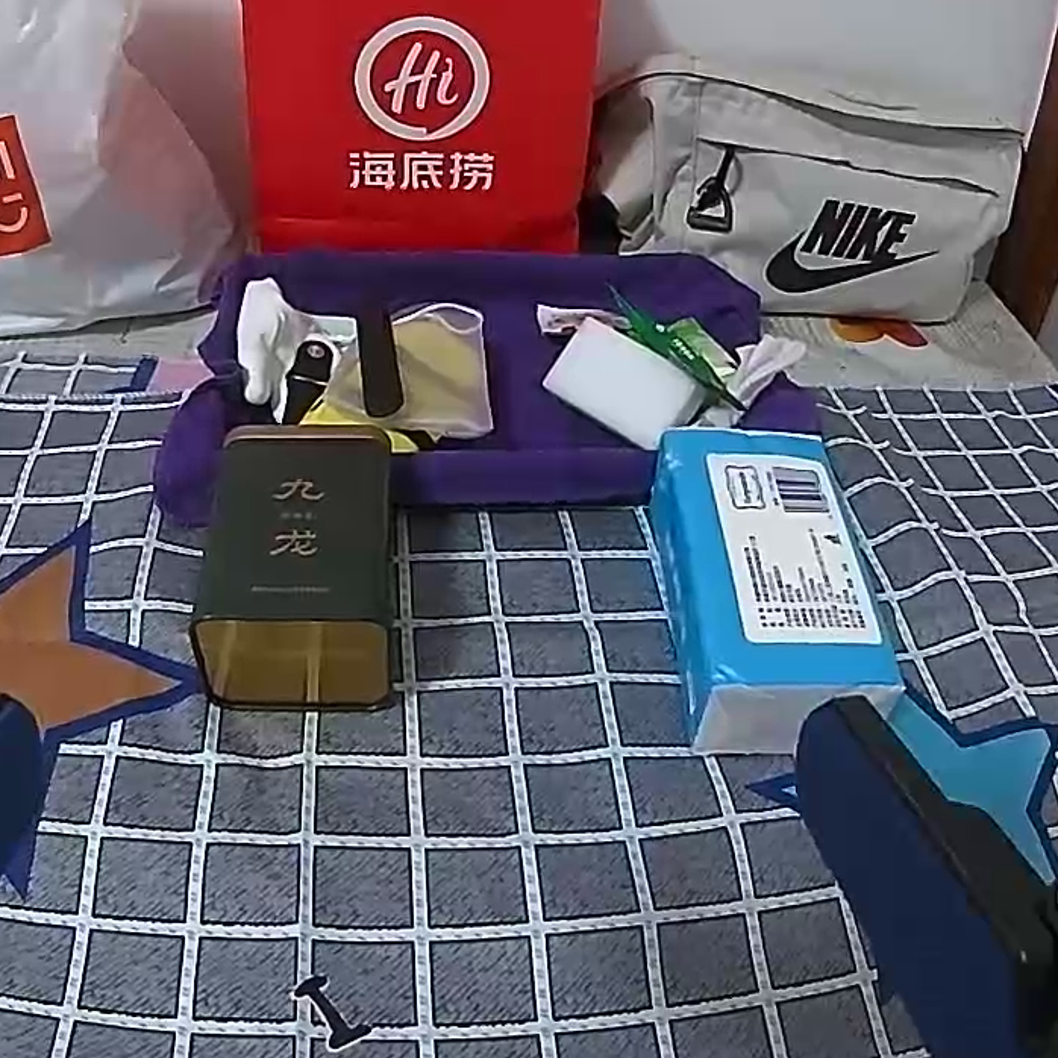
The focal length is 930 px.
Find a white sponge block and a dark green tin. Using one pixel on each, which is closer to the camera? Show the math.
White sponge block: at (610, 381), depth ≈ 51.4 cm
Dark green tin: at (299, 563), depth ≈ 37.0 cm
Comparison: 37.0 < 51.4
Closer to the camera: dark green tin
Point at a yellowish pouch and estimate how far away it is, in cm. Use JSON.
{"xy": [435, 373], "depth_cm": 52.3}
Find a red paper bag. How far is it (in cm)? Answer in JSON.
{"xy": [420, 70], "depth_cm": 55.7}
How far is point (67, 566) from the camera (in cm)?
44.0
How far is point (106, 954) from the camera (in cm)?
29.3
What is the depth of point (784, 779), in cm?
36.4
